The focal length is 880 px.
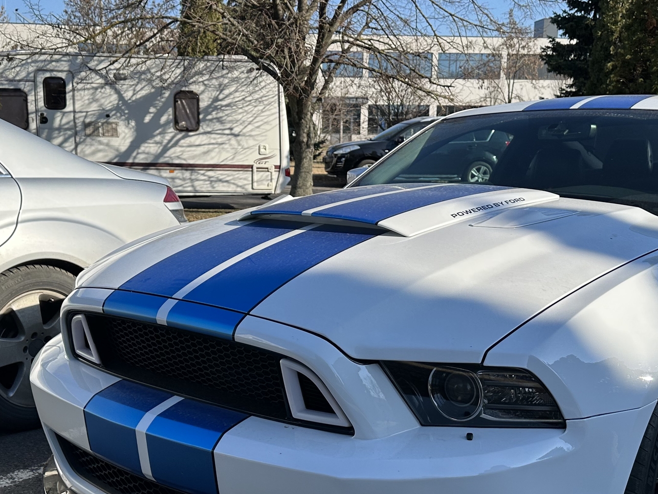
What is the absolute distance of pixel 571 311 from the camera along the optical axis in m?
2.05

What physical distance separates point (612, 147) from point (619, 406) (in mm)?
1599

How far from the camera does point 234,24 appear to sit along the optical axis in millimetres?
12130

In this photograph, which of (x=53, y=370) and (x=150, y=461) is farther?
(x=53, y=370)

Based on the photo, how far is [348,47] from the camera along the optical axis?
13.5 m

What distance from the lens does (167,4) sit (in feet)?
42.4

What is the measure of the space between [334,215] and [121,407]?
0.88 m

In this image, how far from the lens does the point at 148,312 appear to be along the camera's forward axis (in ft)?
7.37

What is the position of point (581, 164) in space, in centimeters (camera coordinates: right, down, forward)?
(94, -31, 336)

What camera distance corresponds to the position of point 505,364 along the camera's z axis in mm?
1904

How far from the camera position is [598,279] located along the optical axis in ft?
7.33

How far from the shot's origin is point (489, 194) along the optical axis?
302cm

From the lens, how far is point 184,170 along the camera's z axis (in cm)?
1529

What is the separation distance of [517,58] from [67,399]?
3186 cm

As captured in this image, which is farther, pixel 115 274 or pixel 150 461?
pixel 115 274

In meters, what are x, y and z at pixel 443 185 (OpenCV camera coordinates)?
(0.41, -0.22, 3.23)

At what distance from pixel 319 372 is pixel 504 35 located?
12333 mm

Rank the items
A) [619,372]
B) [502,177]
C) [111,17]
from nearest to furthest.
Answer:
[619,372] → [502,177] → [111,17]

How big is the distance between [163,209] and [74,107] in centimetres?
1094

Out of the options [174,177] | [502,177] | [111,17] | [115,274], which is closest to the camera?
[115,274]

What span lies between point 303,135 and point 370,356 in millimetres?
13038

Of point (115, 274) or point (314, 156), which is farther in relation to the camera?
point (314, 156)

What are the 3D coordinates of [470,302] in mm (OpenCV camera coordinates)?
(327, 129, 2056)
